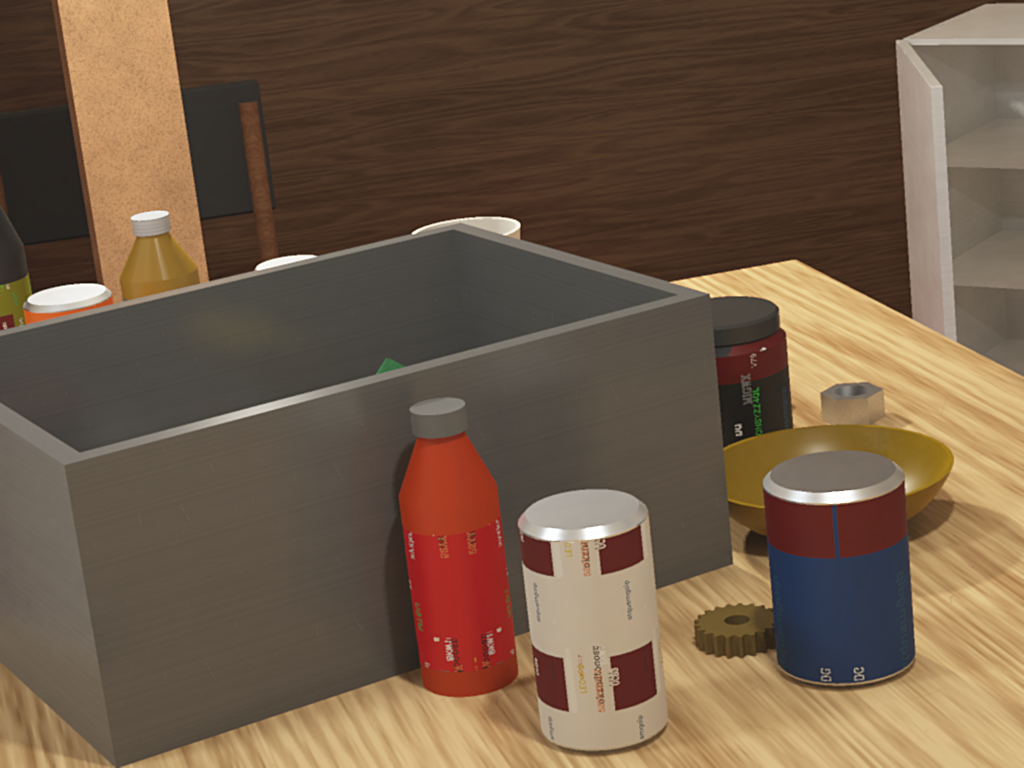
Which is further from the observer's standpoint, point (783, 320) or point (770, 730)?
point (783, 320)

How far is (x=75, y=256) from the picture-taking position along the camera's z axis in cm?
454.5

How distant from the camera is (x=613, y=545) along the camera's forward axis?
1.16m

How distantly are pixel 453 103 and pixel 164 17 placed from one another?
1915 mm

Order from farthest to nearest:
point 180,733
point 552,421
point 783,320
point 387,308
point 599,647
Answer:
point 783,320 > point 387,308 > point 552,421 > point 180,733 > point 599,647

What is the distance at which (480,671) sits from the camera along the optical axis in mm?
1278

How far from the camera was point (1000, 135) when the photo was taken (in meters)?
3.33

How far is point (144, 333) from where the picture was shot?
151.2cm

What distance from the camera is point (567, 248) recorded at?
15.485ft

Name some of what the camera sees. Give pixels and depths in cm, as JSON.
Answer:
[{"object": "gear", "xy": [735, 630], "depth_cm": 129.6}, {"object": "nut", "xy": [852, 403], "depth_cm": 164.4}]

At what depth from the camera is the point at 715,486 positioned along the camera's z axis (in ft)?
4.62

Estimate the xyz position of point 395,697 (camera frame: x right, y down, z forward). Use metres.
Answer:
(-0.064, 0.172, 1.291)

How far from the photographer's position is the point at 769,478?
1.24 m

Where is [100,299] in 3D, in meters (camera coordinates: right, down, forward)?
(-0.305, -0.063, 1.744)

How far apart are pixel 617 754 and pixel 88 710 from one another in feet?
0.95

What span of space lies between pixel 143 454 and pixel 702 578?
0.37 metres

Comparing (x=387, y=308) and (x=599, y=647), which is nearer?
(x=599, y=647)

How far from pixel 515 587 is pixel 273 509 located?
16.5 centimetres
